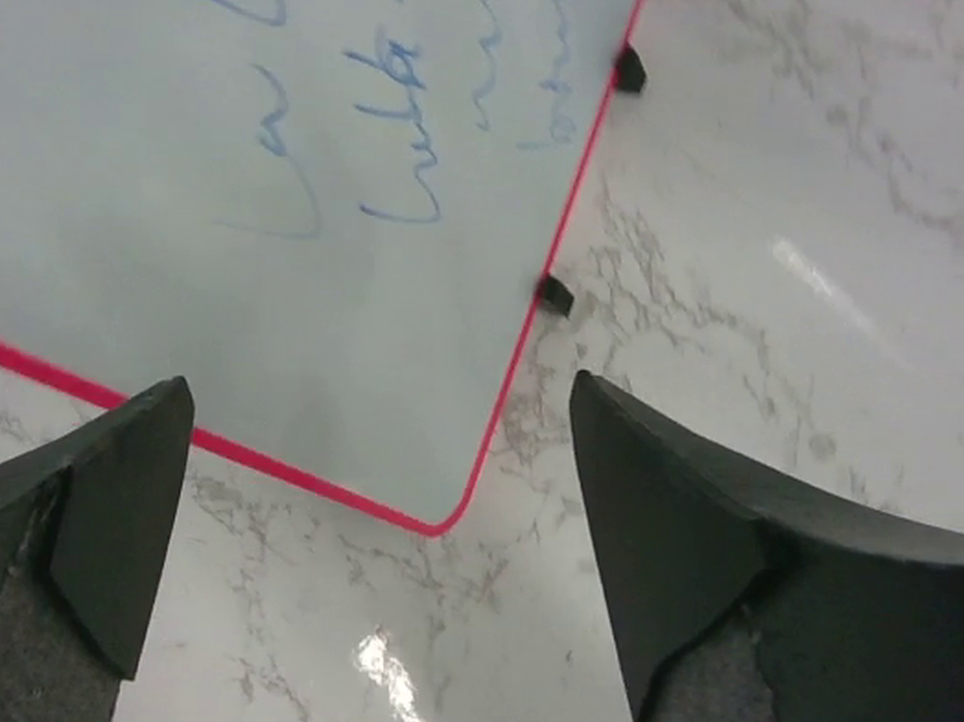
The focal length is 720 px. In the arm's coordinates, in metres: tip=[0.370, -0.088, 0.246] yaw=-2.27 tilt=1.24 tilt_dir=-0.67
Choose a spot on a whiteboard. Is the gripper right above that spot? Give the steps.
Whiteboard: at (236, 128)
Going straight down, the gripper lands at: (422, 491)
Gap right in the image ≈ -0.047 m
Gap up in the image ≈ 0.094 m
Image right, in the arm's axes = (cos(yaw), sin(yaw)) = (cos(-2.27), sin(-2.27)) = (-0.644, -0.765)
Image up, in the arm's axes = (-sin(yaw), cos(yaw)) = (0.765, -0.644)
Move = gap right × image right + gap up × image up = -0.047 × (-0.644, -0.765) + 0.094 × (0.765, -0.644) = (0.102, -0.025) m
Target = tip + move = (0.370, -0.088) + (0.102, -0.025) = (0.472, -0.113) m
Distance to move = √(0.102² + (-0.025)²) = 0.105 m
Lined up (within 0.02 m)? 0.105 ≥ 0.02, so no
